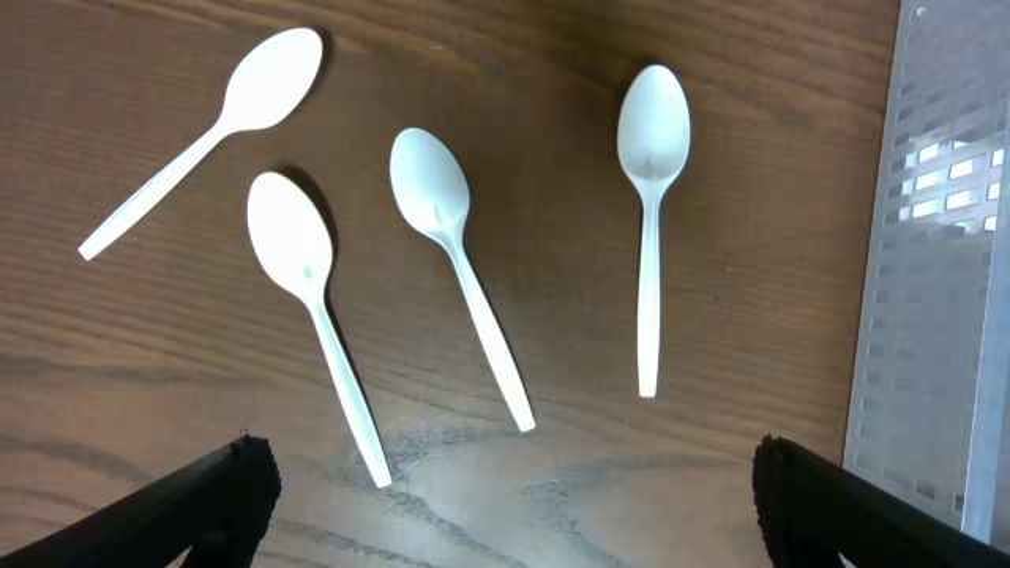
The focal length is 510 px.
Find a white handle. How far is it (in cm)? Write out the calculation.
Pixel: (344, 381)
Opposite edges: (317, 305), (384, 485)
Size in pixels = √((384 - 317)² + (485 - 305)²) = 192 px
True size ≈ 9.9 cm
Distance = focal length × true size / size in pixels = 510 × 9.9 / 192 = 26.3 cm
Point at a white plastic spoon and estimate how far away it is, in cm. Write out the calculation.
Pixel: (654, 127)
Opposite edges: (637, 348), (659, 65)
Size in pixels = √((659 - 637)² + (348 - 65)²) = 284 px
True size ≈ 14.5 cm
Distance = focal length × true size / size in pixels = 510 × 14.5 / 284 = 26.0 cm
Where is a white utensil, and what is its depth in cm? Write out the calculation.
Pixel: (278, 68)
Opposite edges: (100, 251), (317, 35)
Size in pixels = √((317 - 100)² + (251 - 35)²) = 306 px
True size ≈ 16.1 cm
Distance = focal length × true size / size in pixels = 510 × 16.1 / 306 = 26.8 cm
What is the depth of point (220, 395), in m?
0.264
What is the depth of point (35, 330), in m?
0.264
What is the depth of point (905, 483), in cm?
22.3
